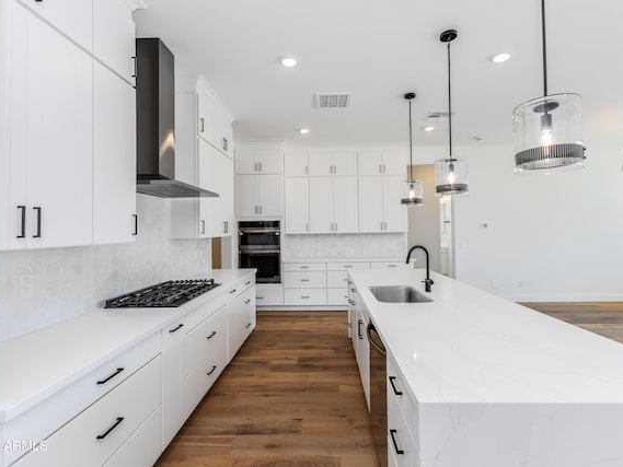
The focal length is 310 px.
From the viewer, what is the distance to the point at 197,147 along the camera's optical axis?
306 cm

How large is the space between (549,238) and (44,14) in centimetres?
694

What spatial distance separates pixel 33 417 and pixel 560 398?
5.46ft

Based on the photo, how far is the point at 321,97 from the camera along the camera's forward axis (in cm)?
342

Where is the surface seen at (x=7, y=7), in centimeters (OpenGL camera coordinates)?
(-115, 86, -119)

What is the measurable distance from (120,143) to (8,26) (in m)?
0.68

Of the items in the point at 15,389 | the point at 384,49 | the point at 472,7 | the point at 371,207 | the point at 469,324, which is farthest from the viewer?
the point at 371,207

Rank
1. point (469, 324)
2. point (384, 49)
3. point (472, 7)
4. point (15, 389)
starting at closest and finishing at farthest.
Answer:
1. point (15, 389)
2. point (469, 324)
3. point (472, 7)
4. point (384, 49)

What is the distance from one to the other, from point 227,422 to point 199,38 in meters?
2.91

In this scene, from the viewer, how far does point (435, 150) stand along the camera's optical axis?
5.66 m

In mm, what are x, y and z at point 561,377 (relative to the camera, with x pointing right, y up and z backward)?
(838, -485, -1003)

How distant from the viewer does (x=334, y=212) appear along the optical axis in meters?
5.44

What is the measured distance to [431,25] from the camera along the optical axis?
222 cm

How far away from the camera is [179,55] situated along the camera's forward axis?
104 inches

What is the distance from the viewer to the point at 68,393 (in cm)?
116

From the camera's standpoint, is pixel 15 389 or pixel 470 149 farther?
pixel 470 149

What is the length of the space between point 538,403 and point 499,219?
18.0 feet

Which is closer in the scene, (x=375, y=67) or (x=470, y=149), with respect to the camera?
(x=375, y=67)

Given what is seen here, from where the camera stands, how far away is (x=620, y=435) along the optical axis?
85cm

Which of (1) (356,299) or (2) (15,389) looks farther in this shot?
(1) (356,299)

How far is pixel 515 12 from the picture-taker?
209 cm

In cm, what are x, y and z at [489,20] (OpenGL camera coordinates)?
(129, 154, -217)

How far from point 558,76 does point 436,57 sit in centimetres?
140
